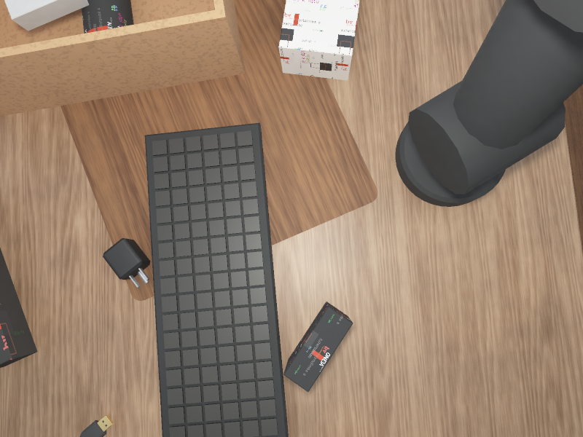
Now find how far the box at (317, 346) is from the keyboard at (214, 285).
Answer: about 13.5cm
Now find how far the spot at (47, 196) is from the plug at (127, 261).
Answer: about 13.6cm
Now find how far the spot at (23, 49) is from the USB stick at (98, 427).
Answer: about 38.3cm
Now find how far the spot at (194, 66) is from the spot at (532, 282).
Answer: about 42.7cm
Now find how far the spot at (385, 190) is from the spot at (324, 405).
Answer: about 23.9cm
